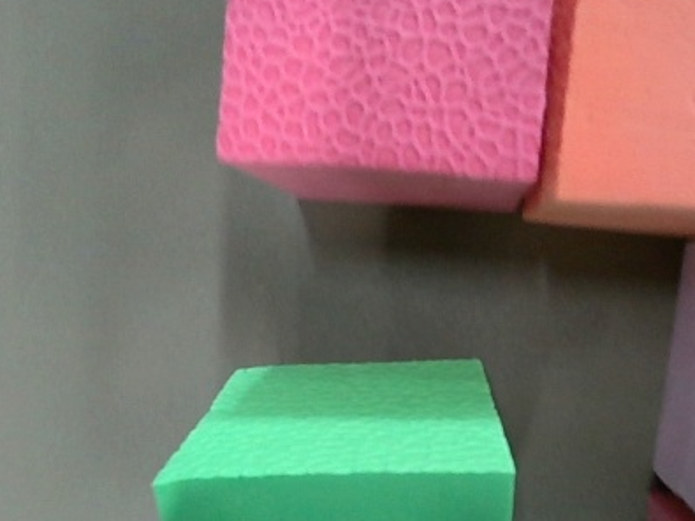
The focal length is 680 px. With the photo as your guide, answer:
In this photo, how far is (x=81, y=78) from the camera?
201mm

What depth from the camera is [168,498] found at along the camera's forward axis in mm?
110

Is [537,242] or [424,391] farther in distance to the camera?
[537,242]

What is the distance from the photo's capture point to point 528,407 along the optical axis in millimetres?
179

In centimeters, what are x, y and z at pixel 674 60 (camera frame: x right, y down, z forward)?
(5.8, -3.5, 11.9)

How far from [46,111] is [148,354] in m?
0.074

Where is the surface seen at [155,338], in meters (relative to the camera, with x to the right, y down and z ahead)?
(-0.054, 0.023, 0.197)

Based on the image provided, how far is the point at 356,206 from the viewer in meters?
0.187

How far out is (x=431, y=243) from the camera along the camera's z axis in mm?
184

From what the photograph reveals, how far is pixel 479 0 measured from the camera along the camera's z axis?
0.407 feet

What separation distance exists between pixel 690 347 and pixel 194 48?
0.152m

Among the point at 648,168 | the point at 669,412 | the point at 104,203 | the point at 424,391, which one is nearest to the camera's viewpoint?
the point at 648,168

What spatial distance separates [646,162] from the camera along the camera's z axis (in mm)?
120

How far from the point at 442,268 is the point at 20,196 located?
123 millimetres

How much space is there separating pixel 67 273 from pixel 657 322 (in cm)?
16.4

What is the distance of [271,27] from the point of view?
0.130 m

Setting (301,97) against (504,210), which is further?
(504,210)

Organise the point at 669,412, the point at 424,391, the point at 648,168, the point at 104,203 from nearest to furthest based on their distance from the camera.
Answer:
1. the point at 648,168
2. the point at 424,391
3. the point at 669,412
4. the point at 104,203

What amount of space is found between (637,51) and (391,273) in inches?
3.40

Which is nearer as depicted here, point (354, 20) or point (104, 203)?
point (354, 20)

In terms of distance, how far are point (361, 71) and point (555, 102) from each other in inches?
1.42

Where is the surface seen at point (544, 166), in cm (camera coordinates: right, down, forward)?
(3.8, -1.8, 12.9)

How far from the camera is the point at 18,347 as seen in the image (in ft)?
0.668
